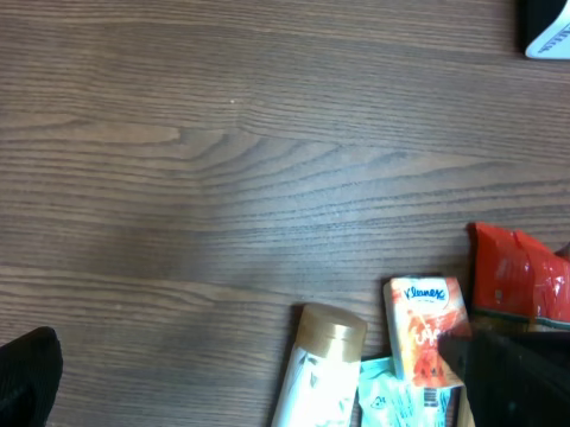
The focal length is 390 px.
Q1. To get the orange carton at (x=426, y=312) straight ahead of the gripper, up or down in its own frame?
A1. down

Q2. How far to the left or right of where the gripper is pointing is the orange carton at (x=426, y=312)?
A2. right by 0.123 metres

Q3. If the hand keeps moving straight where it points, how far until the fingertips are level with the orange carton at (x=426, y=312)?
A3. 0.149 metres

